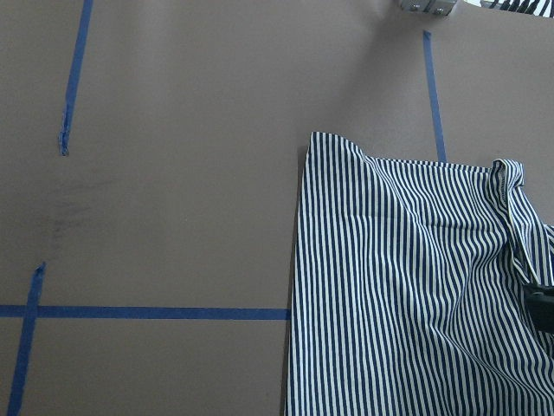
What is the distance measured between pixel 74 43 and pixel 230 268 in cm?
28.8

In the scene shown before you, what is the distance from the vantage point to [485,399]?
37.1 centimetres

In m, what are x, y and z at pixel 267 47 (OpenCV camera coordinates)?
(-0.012, -0.186, 0.459)

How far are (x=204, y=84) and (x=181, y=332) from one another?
0.832 ft

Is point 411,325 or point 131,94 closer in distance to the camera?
point 411,325

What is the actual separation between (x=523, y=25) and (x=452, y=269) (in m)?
0.366

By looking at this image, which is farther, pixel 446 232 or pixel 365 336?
pixel 446 232

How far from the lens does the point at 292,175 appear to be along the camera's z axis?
416mm

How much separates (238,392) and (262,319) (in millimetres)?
64

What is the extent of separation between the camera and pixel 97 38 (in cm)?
42.7

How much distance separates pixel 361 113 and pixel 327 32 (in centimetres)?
11.2

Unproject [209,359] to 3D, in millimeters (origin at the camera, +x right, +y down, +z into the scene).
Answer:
(-58, 129, 349)

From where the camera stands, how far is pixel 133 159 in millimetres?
393

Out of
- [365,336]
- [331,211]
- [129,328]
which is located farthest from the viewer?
[331,211]

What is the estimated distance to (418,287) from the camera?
1.304ft

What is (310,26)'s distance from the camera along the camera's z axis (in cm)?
47.8

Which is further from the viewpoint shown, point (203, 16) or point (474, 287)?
point (203, 16)

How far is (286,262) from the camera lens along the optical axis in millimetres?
386

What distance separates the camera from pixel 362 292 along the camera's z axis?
1.273 feet

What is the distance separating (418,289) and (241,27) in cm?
34.5

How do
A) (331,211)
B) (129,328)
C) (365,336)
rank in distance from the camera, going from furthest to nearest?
(331,211) → (365,336) → (129,328)

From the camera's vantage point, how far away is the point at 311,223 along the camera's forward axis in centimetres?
40.1

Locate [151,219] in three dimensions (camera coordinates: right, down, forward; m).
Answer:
(-0.118, 0.009, 0.378)
